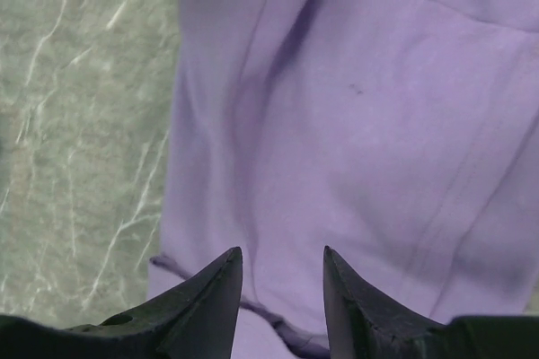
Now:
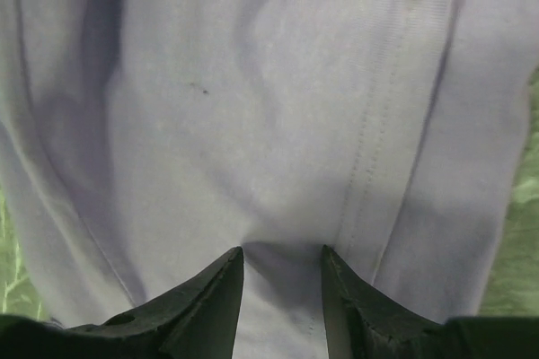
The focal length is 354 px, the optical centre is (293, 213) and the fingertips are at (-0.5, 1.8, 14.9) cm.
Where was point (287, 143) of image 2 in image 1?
[413, 138]
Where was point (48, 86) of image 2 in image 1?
[253, 70]
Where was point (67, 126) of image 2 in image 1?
[250, 99]
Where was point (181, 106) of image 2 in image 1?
[337, 99]
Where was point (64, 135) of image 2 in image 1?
[246, 104]
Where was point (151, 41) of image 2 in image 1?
[329, 51]
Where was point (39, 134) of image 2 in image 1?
[234, 102]
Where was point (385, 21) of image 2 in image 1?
[510, 65]
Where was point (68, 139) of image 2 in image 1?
[247, 110]
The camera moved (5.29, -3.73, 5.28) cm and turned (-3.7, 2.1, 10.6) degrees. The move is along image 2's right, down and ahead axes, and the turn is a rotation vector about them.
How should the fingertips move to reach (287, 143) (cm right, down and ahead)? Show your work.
Match in image 1: (413, 138)
Lens distortion: small
Corrected for the turn = (413, 138) rotated by (3.7, -2.1, -10.6) degrees = (383, 95)
Disparity in x = 383 - 287 = 96 px
Pixels from centre = 383 - 293 = 90 px
Depth = (focal length * move right - pixels from centre * move ahead) / disparity = (354 * 5.29 - 90 * 5.28) / 96 = (1872.66 - 475.2) / 96 = 1397.46 / 96 = 14.6 cm
Right of the camera = (x - centre x) * depth / focal length = (287 - 293) * 14.6 / 354 = -0.2 cm
Down from the camera = (y - centre y) * depth / focal length = (143 - 213) * 14.6 / 354 = -2.9 cm
From the fingertips = (right, down, depth) - fingertips = (-0.2, -2.9, 14.6) - (-0.5, 1.8, 14.9) = (0.3, -4.7, -0.3) cm
Between the fingers? no
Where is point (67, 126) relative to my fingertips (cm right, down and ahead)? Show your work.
Match in image 1: (250, 99)
Lens distortion: small
Corrected for the turn = (250, 99) rotated by (3.7, -2.1, -10.6) degrees = (213, 84)
Disparity in x = 213 - 67 = 146 px
Pixels from centre = 213 - 293 = -80 px
Depth = (focal length * move right - pixels from centre * move ahead) / disparity = (354 * 5.29 - (-80) * 5.28) / 146 = (1872.66 - (-422.4)) / 146 = 2295.06 / 146 = 15.7 cm
Right of the camera = (x - centre x) * depth / focal length = (67 - 293) * 15.7 / 354 = -10.0 cm
Down from the camera = (y - centre y) * depth / focal length = (126 - 213) * 15.7 / 354 = -3.9 cm
From the fingertips = (right, down, depth) - fingertips = (-10.0, -3.9, 15.7) - (-0.5, 1.8, 14.9) = (-9.5, -5.7, 0.8) cm
Between the fingers? no
